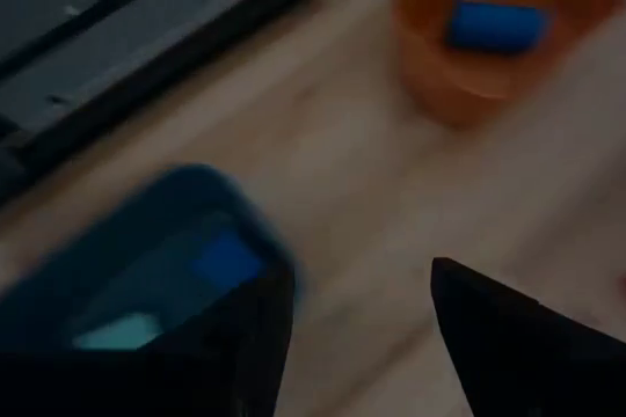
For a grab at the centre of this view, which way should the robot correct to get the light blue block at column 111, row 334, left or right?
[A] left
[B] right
A
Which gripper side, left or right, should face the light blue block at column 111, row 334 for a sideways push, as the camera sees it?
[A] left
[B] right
A
